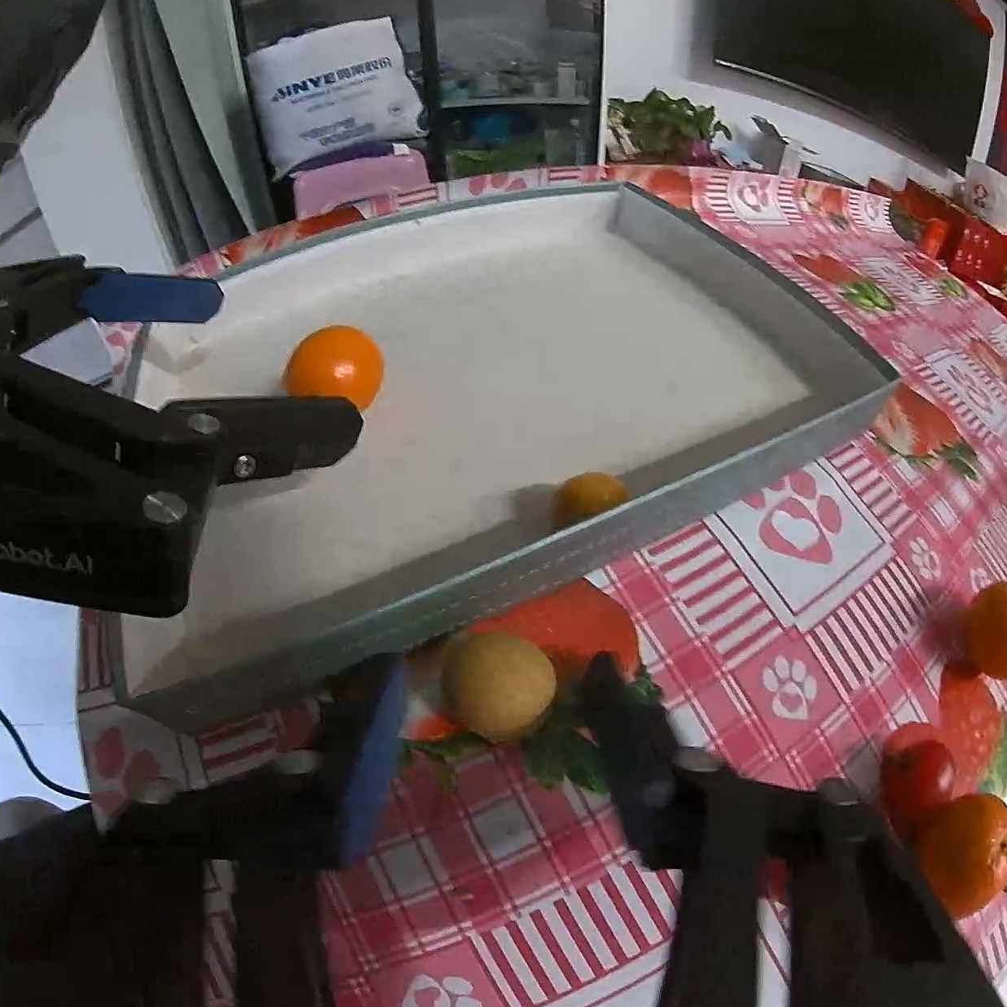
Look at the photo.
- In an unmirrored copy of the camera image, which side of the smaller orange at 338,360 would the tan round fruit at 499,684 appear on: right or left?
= right
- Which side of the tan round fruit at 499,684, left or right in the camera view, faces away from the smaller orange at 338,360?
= right
